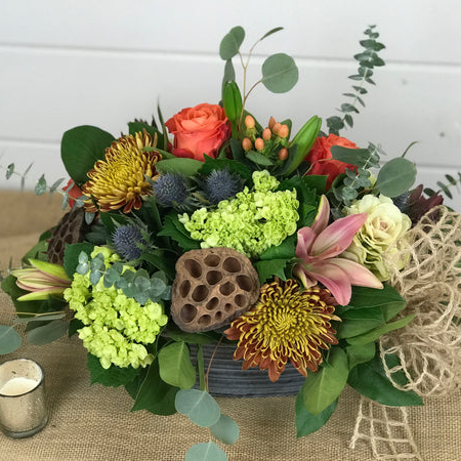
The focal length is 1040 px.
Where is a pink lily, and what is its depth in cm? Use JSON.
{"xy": [329, 252], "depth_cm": 97.1}
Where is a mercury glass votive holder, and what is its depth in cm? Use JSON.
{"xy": [19, 397], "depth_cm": 99.5}
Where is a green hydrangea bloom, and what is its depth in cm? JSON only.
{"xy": [114, 319], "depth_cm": 95.6}
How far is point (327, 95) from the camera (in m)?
1.392
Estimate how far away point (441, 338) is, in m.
1.037
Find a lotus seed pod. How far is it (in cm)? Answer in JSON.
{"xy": [212, 288], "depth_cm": 93.1}
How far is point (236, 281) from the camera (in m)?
0.936
